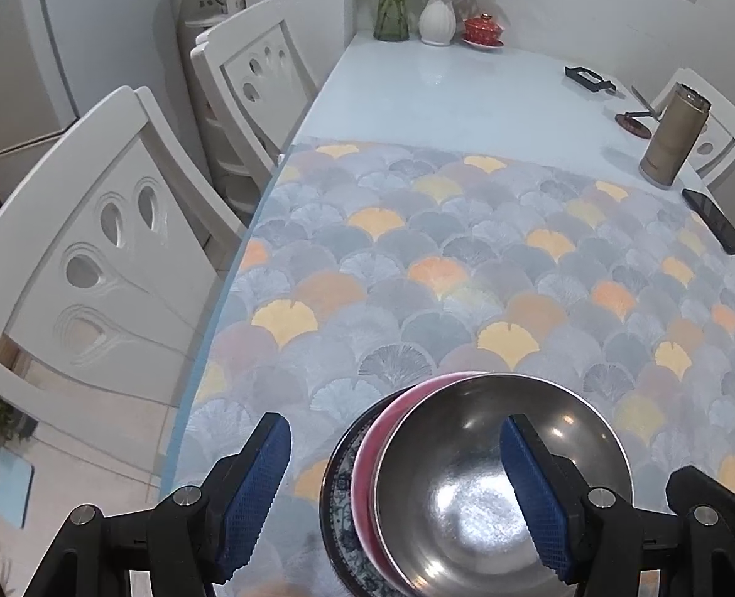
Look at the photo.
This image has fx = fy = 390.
**Where along the depth axis is the spot at (227, 122), counting from the camera? Report lengths in cm. Digits only.**
52.7

**Compute the norm of the vector from the spot at (227, 122) to the spot at (239, 437). Report lengths in cm. Digits only.**
47.5

**Which one is closer to the lens, the spot at (142, 281) or the spot at (481, 123), in this image?**
spot at (142, 281)

**Given 54 cm, is the spot at (239, 437) nearer the camera than that?**
yes

